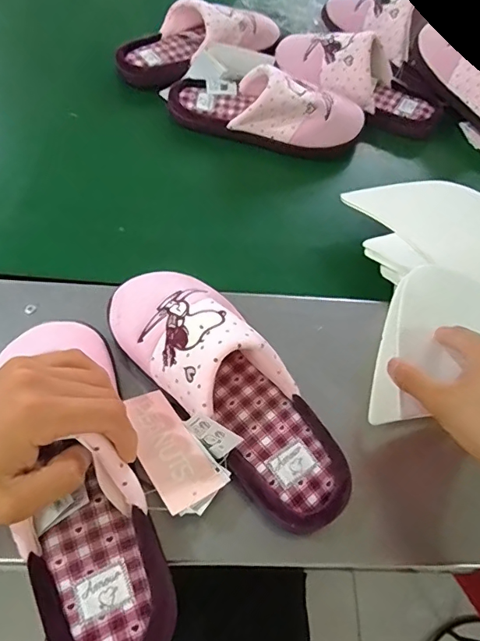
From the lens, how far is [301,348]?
438 mm

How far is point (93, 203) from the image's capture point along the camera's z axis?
1.719ft

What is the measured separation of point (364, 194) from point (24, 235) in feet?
1.225

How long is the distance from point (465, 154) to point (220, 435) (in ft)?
1.808

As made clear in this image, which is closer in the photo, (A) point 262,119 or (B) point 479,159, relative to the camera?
(A) point 262,119

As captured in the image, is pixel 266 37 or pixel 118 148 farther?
pixel 266 37

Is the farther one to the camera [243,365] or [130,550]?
[243,365]

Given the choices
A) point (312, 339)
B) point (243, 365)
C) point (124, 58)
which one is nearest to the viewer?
point (243, 365)

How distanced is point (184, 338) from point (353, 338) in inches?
7.11

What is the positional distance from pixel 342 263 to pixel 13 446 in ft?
1.304

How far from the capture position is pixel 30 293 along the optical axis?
44.1cm

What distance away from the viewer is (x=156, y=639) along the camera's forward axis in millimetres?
278

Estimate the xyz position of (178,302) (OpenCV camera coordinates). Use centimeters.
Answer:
(-5.0, -1.4, 38.0)

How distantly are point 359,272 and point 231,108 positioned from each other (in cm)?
27.6

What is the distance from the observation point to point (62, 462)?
0.271 m

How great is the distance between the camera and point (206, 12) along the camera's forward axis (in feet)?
2.040

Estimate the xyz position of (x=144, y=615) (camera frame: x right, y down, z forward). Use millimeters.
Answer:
(-58, 180, 285)

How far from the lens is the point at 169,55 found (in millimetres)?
651

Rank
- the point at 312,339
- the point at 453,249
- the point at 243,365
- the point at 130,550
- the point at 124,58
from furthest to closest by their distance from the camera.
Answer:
the point at 124,58
the point at 453,249
the point at 312,339
the point at 243,365
the point at 130,550

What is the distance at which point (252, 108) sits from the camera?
0.565 meters

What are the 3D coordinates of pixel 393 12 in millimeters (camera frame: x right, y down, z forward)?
(220, -442, 670)

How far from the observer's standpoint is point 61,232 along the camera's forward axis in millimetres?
505

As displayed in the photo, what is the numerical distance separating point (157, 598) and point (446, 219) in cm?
45.1
